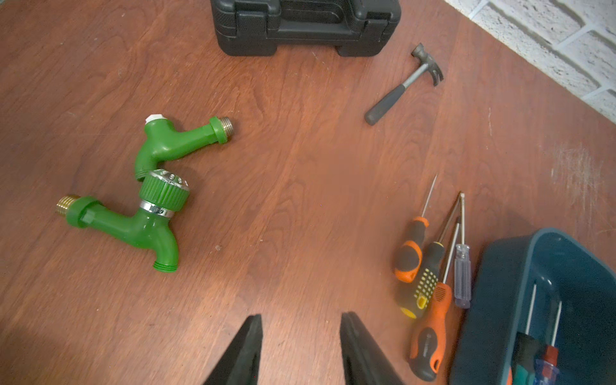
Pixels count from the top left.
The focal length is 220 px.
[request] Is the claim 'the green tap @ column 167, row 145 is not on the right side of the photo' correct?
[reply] Yes
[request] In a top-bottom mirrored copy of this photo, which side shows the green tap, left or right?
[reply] Left
